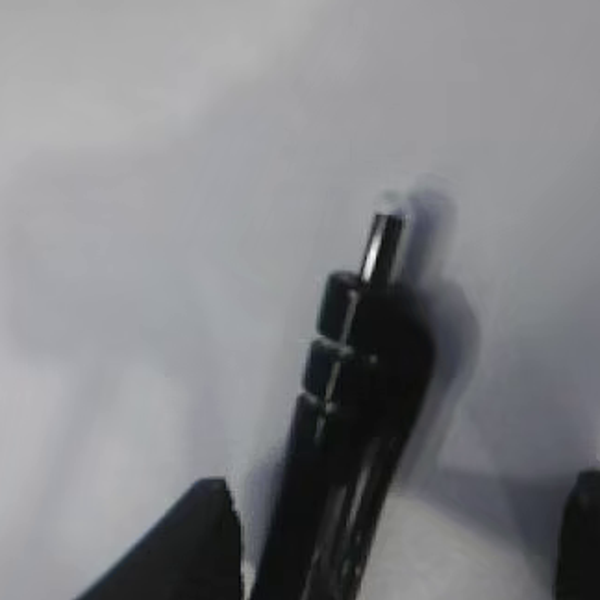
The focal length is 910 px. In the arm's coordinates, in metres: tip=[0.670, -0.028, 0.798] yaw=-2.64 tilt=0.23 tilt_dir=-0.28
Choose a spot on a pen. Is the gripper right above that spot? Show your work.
Pen: pixel (371, 358)
Where the gripper would land: (396, 502)
Gap right in the picture ≈ -0.003 m
Gap up in the picture ≈ 0.021 m
Picture right, in the arm's axes = (cos(yaw), sin(yaw)) = (cos(-2.64), sin(-2.64)) = (-0.877, -0.481)
Picture up, in the arm's axes = (-sin(yaw), cos(yaw)) = (0.481, -0.877)
Move = gap right × picture right + gap up × picture up = -0.003 × (-0.877, -0.481) + 0.021 × (0.481, -0.877) = (0.013, -0.017) m
New position = tip + move = (0.670, -0.028) + (0.013, -0.017) = (0.683, -0.045) m
Length of the move = √(0.013² + (-0.017)²) = 0.021 m
Lined up (within 0.02 m)? 0.021 ≥ 0.02, so no
